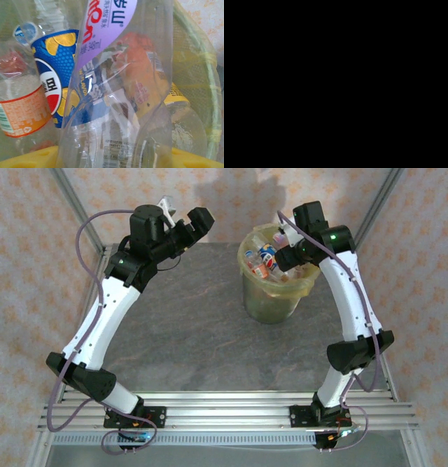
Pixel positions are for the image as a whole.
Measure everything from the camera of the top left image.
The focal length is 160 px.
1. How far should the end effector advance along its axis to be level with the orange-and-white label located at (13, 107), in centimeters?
4.8
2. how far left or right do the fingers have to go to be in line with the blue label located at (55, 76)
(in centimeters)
left by 4.3
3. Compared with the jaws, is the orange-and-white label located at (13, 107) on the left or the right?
left
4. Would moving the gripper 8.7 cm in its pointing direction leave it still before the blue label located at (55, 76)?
No.
